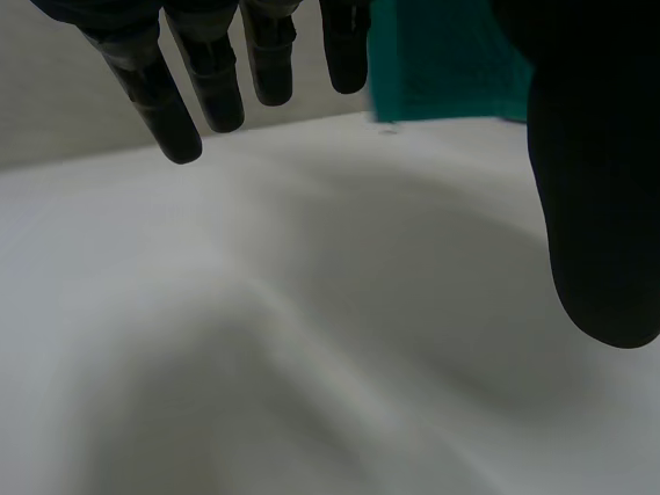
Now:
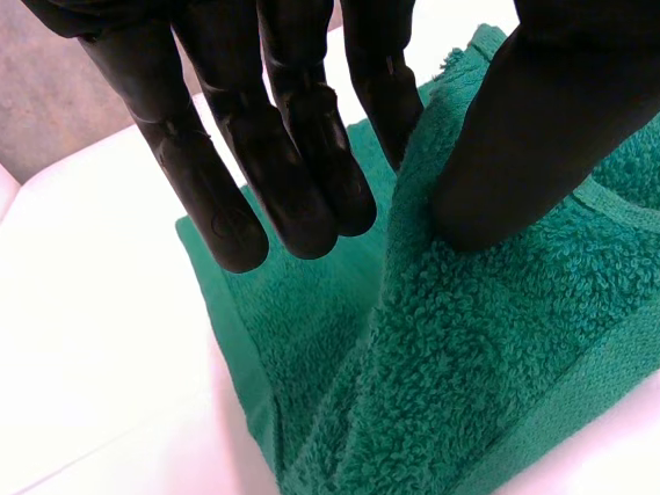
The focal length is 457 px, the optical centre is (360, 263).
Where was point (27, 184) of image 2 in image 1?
out of view
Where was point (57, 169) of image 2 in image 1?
out of view
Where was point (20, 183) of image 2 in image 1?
out of view
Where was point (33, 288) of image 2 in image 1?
out of view
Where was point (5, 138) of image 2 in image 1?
out of view
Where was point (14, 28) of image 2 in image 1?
out of view
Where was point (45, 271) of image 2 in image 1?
out of view
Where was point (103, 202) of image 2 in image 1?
out of view
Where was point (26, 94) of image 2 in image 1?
out of view
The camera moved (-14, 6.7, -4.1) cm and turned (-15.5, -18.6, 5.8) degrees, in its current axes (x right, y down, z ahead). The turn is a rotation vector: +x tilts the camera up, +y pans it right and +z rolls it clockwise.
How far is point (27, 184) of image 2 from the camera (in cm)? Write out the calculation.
Match in image 1: out of view, so can't triangulate
Estimated depth ≈ 56.5 cm
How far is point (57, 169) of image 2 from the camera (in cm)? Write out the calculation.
Match in image 1: out of view, so can't triangulate
Estimated depth ≈ 57.6 cm
